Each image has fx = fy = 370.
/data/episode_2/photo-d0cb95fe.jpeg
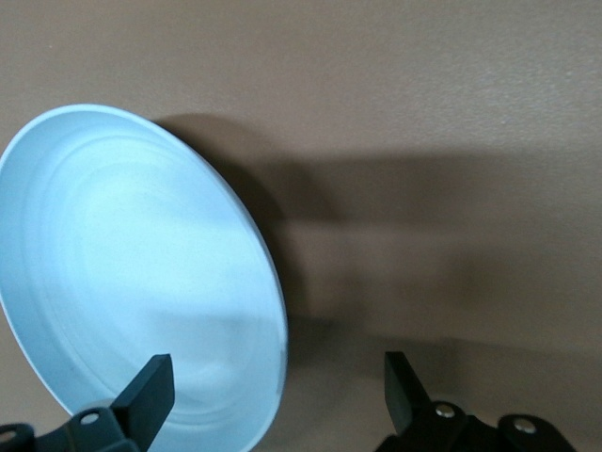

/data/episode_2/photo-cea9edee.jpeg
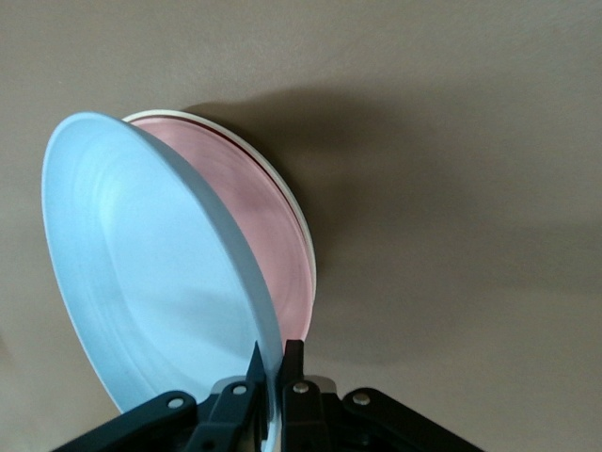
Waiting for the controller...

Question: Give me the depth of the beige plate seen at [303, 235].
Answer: 9.1 in

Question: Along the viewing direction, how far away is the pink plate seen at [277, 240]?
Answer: 9.4 in

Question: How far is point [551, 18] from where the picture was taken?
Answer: 6.0 in

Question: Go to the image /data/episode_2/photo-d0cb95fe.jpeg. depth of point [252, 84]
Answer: 6.5 in

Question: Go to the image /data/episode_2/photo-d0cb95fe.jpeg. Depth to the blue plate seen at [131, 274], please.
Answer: 8.4 in

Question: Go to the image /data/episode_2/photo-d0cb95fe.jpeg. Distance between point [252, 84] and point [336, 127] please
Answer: 1.8 in

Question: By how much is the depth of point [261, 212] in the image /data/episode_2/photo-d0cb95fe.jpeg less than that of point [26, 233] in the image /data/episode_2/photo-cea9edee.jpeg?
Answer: 8.7 in

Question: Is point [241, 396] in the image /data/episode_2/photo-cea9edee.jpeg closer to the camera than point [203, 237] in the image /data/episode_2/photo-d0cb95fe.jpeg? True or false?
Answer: true

